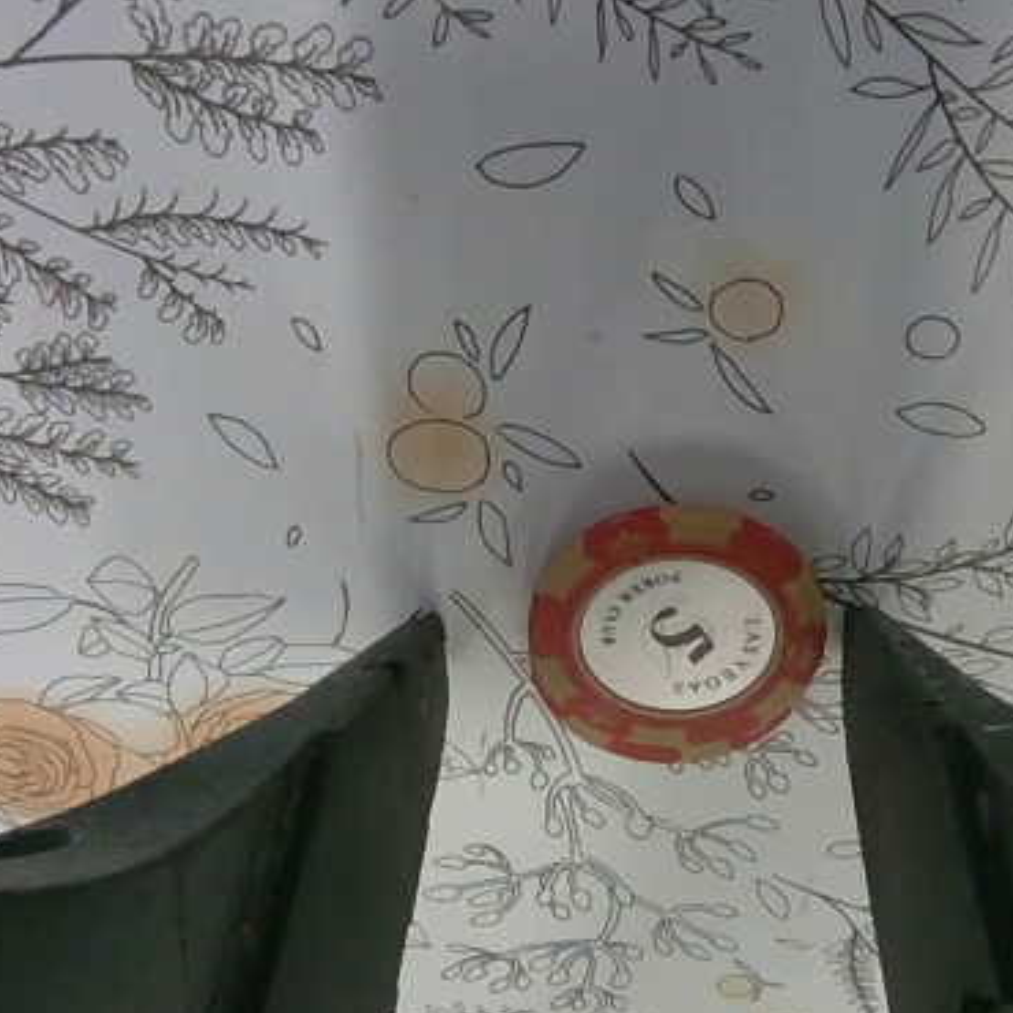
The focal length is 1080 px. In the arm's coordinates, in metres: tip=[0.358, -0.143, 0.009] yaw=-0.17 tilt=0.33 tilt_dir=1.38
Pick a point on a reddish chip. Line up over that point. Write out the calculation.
Reddish chip: at (677, 622)
Spot straight below the gripper: (639, 645)
Offset right in the image ≈ 0.005 m
Offset up in the image ≈ 0.007 m
Image right, in the arm's axes = (cos(yaw), sin(yaw)) = (cos(-0.17), sin(-0.17)) = (0.986, -0.169)
Image up, in the arm's axes = (-sin(yaw), cos(yaw)) = (0.169, 0.986)
Move = offset right × image right + offset up × image up = 0.005 × (0.986, -0.169) + 0.007 × (0.169, 0.986) = (0.006, 0.006) m
Goal = tip + move = (0.358, -0.143) + (0.006, 0.006) = (0.364, -0.137) m
Distance to move = √(0.006² + 0.006²) = 0.008 m
Lined up before the move (within 0.02 m)? 0.008 < 0.02, so yes
